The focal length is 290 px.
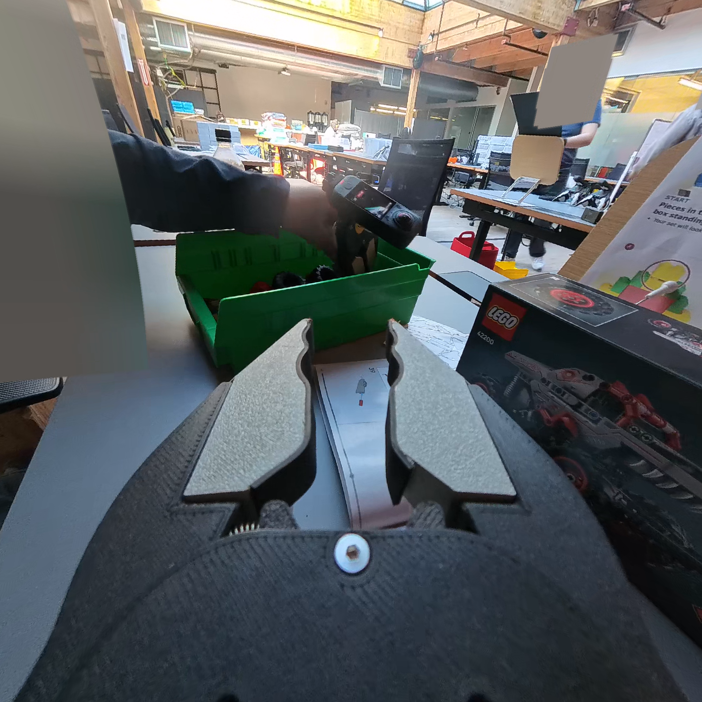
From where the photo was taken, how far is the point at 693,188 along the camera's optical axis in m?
0.261

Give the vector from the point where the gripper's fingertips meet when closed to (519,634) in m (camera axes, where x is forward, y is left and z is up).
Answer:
(-0.111, -0.024, -0.054)

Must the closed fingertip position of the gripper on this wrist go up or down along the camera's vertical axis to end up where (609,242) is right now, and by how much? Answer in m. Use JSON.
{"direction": "up", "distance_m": 0.095}

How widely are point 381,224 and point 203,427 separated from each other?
329 mm

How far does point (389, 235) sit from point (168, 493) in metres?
0.349

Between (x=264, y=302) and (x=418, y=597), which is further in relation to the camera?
(x=264, y=302)

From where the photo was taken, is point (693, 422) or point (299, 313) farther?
point (299, 313)

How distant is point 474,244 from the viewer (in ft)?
8.170

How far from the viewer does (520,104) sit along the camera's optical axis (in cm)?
158.6

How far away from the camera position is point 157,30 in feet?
15.751

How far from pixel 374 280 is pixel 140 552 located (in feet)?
1.053

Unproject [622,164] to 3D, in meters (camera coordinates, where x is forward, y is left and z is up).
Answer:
(4.586, -4.227, 2.900)

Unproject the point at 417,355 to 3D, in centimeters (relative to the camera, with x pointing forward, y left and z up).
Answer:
(10.8, -2.4, -0.2)

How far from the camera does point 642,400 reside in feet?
0.560

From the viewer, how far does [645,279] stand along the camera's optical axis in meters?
0.274

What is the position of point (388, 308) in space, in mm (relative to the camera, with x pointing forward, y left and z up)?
(400, -50, 58)

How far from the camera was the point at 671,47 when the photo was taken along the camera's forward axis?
4884 mm

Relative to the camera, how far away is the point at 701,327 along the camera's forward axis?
0.802 feet

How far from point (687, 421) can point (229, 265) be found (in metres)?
0.483

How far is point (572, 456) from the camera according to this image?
0.696 feet

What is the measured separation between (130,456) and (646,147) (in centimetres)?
487.4

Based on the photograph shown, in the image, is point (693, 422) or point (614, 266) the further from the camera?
point (614, 266)

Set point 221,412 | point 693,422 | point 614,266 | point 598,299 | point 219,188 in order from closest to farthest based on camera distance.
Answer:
point 221,412, point 693,422, point 598,299, point 614,266, point 219,188

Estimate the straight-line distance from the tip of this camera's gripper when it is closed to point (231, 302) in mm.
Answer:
155

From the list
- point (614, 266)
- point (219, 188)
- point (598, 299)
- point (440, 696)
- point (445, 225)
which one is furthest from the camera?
point (445, 225)

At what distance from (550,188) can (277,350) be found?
2.866m

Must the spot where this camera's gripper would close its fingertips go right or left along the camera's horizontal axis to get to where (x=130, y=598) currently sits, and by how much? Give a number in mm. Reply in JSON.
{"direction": "left", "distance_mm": 35}
